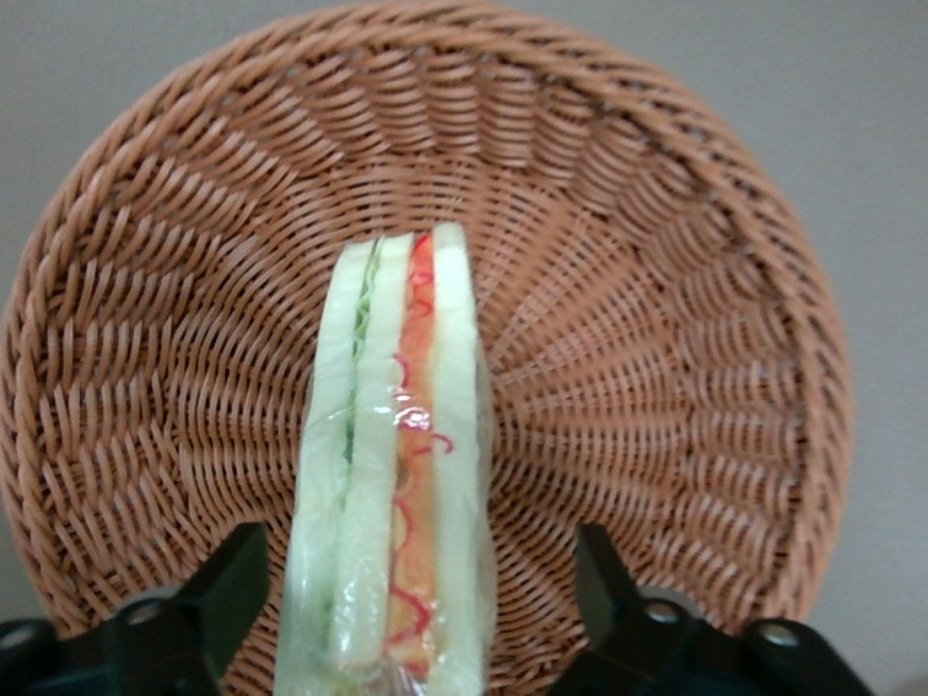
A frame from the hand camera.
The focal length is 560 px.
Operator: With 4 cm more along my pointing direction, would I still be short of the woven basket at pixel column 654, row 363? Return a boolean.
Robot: True
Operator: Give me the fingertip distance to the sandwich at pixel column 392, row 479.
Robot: The gap is 30 mm.
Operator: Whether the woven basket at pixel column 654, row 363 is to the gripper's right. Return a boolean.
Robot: True
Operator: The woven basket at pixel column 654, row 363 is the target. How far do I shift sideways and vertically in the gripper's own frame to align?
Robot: The gripper should go 87 mm to the right and 38 mm up.
